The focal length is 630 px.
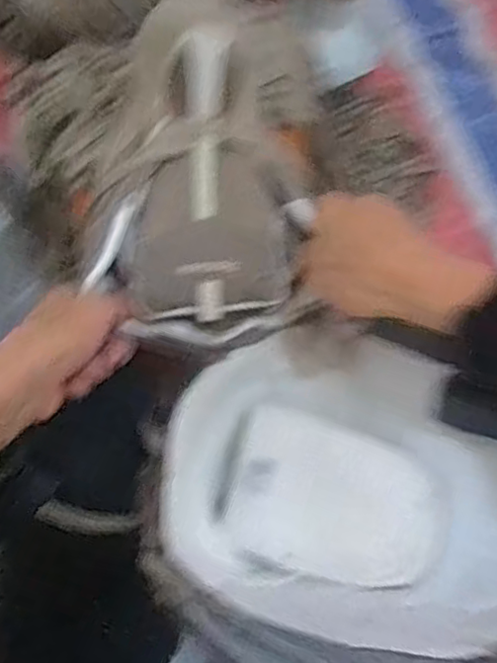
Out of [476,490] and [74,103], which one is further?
[74,103]

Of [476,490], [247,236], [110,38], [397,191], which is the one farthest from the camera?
[397,191]

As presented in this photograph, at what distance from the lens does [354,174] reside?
0.86 m

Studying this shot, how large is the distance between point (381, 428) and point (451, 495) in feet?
0.18

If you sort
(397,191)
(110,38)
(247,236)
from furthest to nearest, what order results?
1. (397,191)
2. (110,38)
3. (247,236)

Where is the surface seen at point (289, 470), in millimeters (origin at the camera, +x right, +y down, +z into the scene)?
(27, 86, 397)

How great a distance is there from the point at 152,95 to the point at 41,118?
8.79 inches

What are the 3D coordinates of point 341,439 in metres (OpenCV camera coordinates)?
(0.058, 0.065, 0.388)

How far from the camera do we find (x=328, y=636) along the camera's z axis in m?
0.29

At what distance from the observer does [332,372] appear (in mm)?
408

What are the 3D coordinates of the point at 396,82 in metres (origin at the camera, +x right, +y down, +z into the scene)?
(0.225, -0.378, 0.923)

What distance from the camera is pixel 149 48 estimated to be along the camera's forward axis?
414 millimetres

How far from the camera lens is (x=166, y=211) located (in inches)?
15.32

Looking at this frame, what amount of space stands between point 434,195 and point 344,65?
23.2 cm

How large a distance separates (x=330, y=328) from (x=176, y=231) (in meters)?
0.12

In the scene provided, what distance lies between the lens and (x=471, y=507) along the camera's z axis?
1.077 ft

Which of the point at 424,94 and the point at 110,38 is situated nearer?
the point at 110,38

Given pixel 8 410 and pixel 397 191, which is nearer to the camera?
pixel 8 410

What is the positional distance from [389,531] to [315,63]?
71.9 centimetres

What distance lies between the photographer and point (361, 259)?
1.108ft

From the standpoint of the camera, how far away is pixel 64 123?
59.3 cm

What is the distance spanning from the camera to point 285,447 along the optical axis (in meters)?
0.40

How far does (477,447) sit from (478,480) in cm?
1.8
